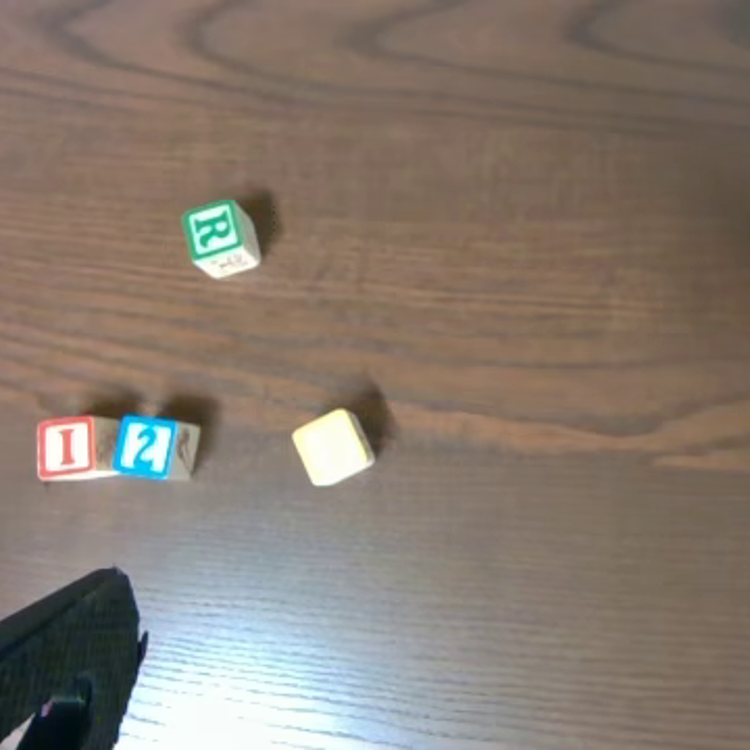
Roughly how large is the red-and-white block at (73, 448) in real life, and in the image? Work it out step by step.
Real size ≈ 3.7 cm
Endpoints: (38, 448), (113, 448)
Size in pixels = 113 − 38 = 75 px
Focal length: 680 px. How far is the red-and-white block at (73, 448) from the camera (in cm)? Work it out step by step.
Depth = focal length × real size / size in pixels = 680 × 3.7 / 75 = 33.5 cm
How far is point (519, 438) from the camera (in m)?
0.369
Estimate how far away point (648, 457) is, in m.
0.364
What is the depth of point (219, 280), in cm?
39.3
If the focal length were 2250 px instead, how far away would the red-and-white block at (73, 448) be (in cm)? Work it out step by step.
Depth = focal length × real size / size in pixels = 2250 × 3.7 / 75 = 111.0 cm
